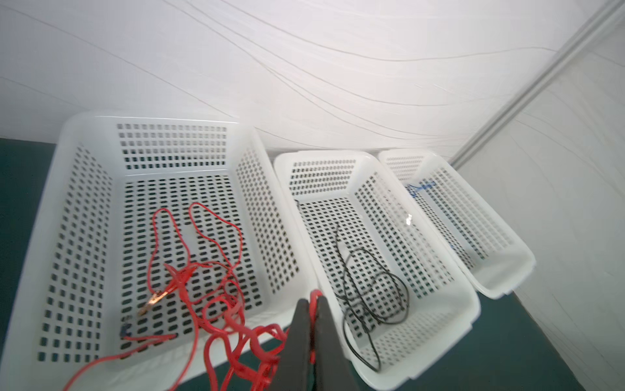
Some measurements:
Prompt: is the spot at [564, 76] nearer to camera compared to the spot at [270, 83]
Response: nope

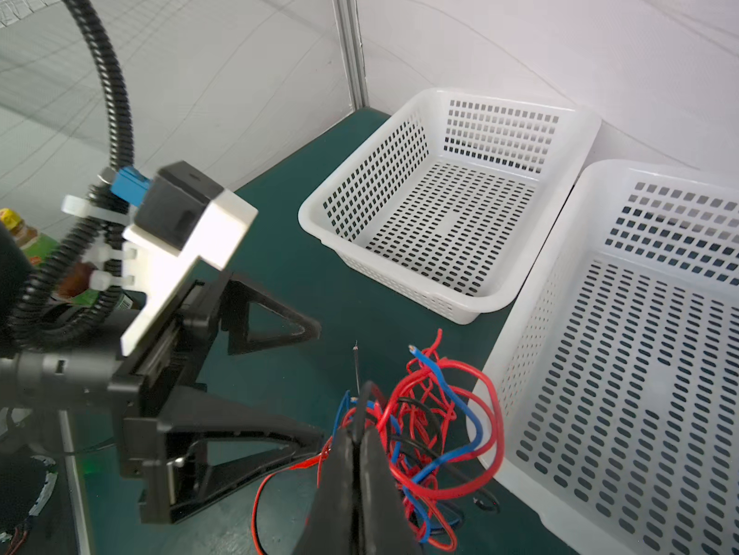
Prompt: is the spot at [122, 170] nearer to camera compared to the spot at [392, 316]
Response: yep

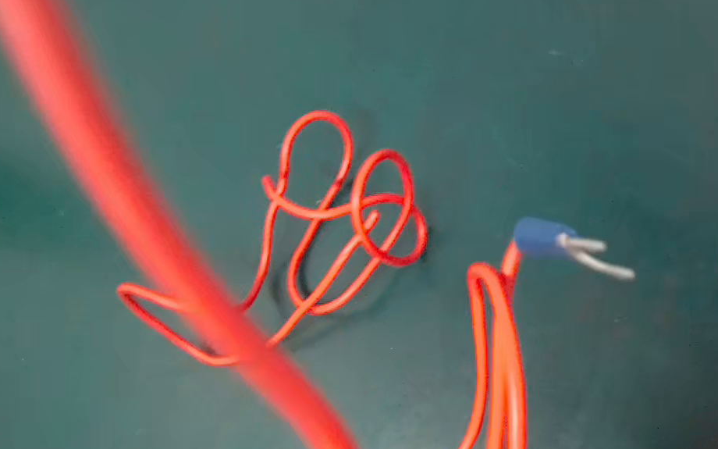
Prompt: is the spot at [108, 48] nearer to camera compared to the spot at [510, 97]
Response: nope

